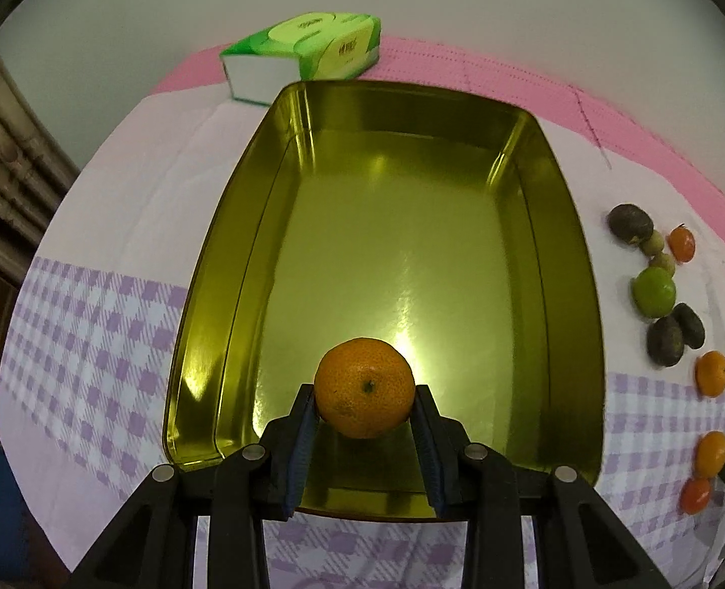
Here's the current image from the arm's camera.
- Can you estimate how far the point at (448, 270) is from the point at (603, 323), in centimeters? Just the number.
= 11.6
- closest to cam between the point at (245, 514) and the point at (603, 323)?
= point at (245, 514)
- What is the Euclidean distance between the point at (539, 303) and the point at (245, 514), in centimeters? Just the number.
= 17.7
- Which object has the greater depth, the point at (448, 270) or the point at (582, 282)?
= point at (448, 270)
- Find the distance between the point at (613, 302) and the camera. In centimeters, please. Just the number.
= 16.5
